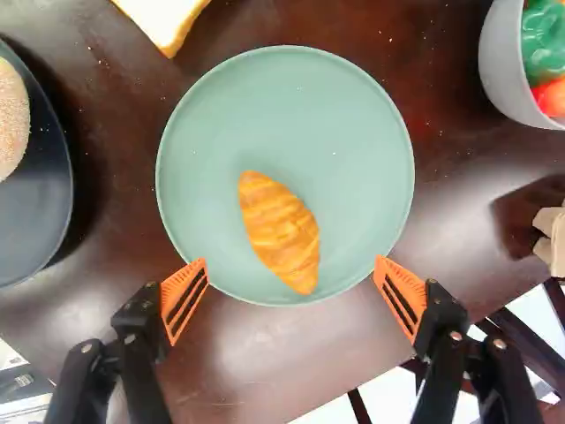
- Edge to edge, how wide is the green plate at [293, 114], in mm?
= 252
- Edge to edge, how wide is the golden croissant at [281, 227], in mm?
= 64
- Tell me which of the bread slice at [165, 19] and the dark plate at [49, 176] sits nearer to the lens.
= bread slice
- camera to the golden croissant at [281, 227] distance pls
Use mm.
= 192
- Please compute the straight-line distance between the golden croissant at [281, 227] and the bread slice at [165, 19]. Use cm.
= 18.8
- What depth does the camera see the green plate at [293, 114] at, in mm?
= 199
